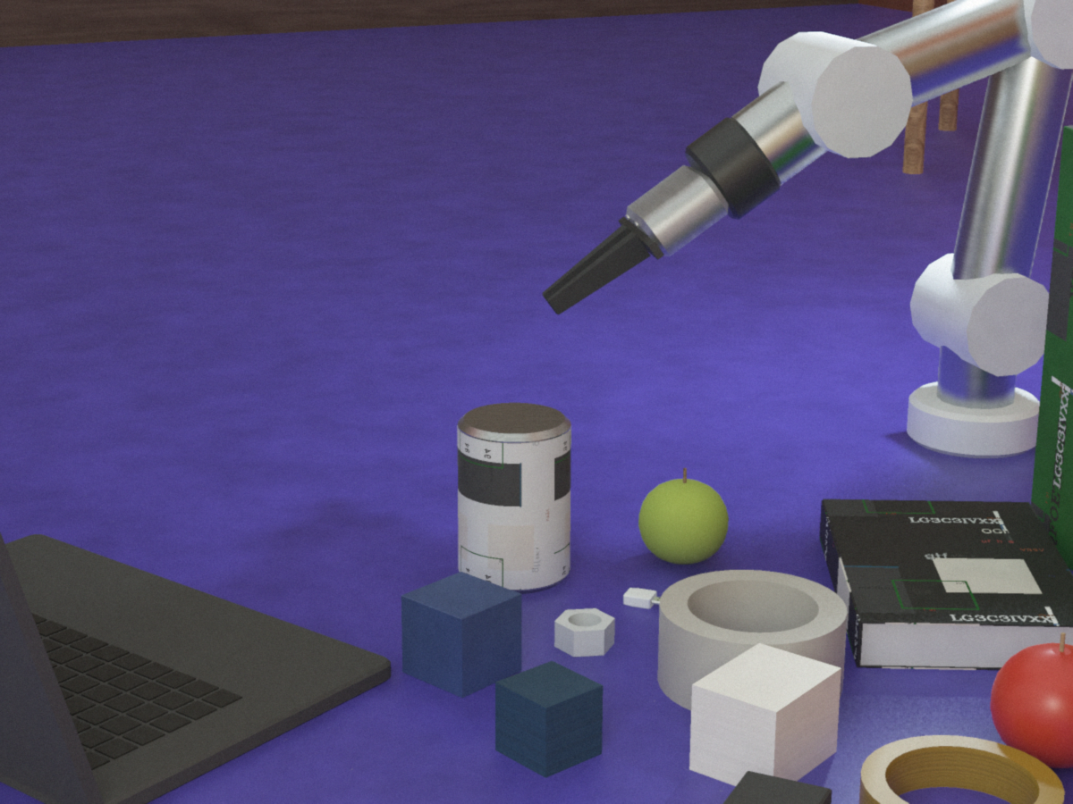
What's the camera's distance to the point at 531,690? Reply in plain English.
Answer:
The image puts the point at 531,690 at a depth of 102 cm.
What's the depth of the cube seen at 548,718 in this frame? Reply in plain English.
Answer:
The cube seen at 548,718 has a depth from the camera of 101 cm.
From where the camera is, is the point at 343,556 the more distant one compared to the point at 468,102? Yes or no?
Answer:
no
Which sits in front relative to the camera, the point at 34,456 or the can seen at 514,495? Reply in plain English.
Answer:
Between the point at 34,456 and the can seen at 514,495, the one more in the foreground is the can seen at 514,495.
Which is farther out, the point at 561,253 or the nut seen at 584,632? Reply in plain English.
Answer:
Of the point at 561,253 and the nut seen at 584,632, the one sitting further away is the point at 561,253.
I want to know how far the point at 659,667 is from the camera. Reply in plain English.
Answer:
In camera coordinates, the point at 659,667 has a depth of 112 cm.
